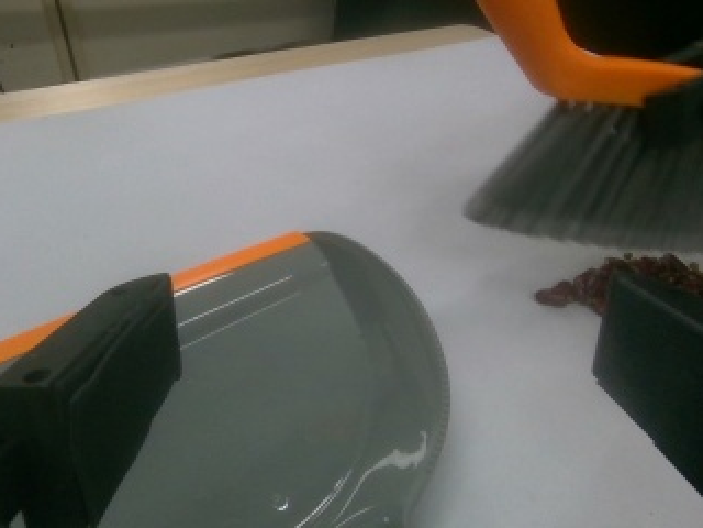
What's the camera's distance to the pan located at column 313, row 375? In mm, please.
Approximately 195 mm

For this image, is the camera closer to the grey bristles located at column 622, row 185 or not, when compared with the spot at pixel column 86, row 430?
No

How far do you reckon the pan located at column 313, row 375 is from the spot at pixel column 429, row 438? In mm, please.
Approximately 52 mm

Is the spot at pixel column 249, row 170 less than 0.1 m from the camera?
No

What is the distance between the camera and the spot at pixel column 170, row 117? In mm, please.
Approximately 344 mm

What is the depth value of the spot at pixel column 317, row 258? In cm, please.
Approximately 24.2 cm

